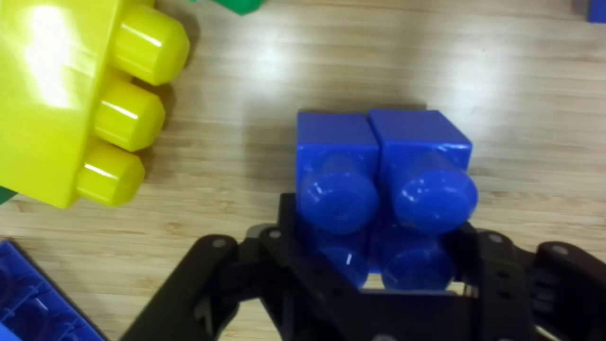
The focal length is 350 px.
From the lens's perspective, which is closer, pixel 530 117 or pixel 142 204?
pixel 530 117

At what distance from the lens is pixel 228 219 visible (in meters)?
0.192

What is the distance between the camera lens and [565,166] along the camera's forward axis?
0.576ft

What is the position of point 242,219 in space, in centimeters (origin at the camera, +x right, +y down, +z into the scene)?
(-3.3, 2.6, 19.2)

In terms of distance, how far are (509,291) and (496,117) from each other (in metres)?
0.103

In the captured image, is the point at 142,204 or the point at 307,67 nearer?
the point at 307,67

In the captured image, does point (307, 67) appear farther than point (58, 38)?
Yes

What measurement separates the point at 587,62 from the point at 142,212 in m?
0.228

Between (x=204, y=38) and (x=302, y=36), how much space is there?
43mm

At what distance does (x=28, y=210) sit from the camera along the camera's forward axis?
0.623ft

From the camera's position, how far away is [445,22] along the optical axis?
0.147 metres

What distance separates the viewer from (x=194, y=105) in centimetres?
16.4

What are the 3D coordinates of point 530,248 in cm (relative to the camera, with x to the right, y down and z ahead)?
(12.9, 4.3, 19.8)

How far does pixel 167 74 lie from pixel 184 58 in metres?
0.010

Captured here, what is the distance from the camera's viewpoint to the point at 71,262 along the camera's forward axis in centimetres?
20.5

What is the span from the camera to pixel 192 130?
6.66 inches

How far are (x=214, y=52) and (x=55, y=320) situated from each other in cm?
19.2

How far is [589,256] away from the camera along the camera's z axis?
0.113 metres

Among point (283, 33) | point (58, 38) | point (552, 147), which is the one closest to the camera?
point (58, 38)

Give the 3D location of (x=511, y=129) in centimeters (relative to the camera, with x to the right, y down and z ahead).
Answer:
(10.0, -2.1, 16.7)

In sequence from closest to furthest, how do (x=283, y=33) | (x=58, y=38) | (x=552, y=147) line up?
1. (x=58, y=38)
2. (x=283, y=33)
3. (x=552, y=147)

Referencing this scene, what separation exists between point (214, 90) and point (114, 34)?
46mm

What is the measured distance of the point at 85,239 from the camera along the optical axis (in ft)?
0.651
